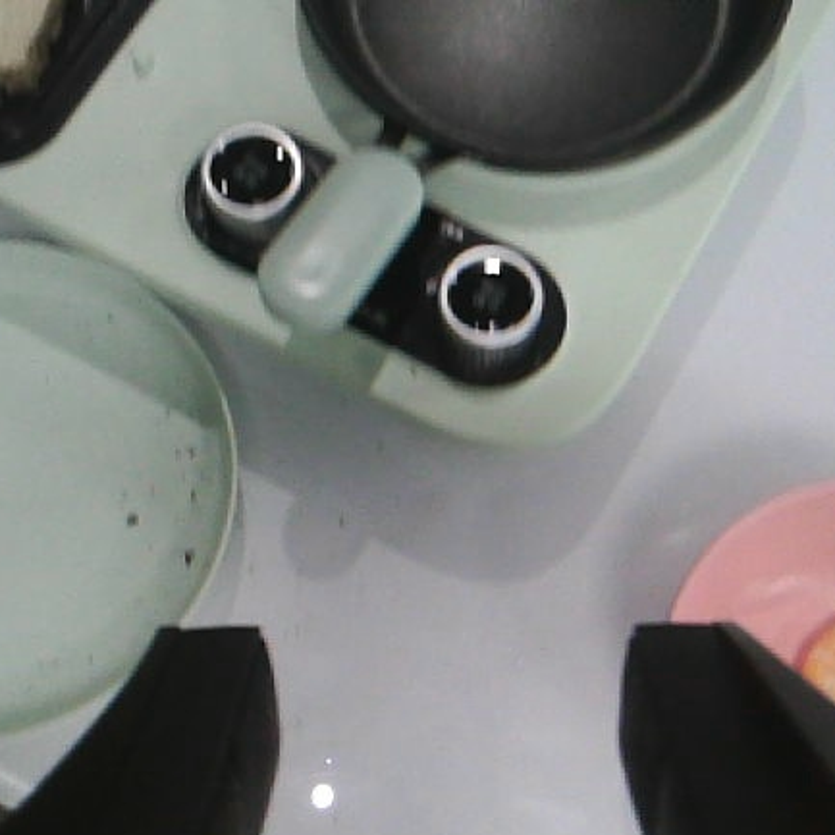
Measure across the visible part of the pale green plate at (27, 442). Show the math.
Actual span ≈ 17.2 cm
Edge pixels: (25, 243), (25, 724)
Span in pixels = 724 - 243 = 481 px
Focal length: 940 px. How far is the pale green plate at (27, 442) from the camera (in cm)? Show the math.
Depth = focal length · actual span / span in pixels = 940 · 17.2 / 481 = 33.6 cm
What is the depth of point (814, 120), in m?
0.390
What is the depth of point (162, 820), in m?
0.078
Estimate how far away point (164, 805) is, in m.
0.079
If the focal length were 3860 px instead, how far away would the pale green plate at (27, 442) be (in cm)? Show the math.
Depth = focal length · actual span / span in pixels = 3860 · 17.2 / 481 = 138.0 cm
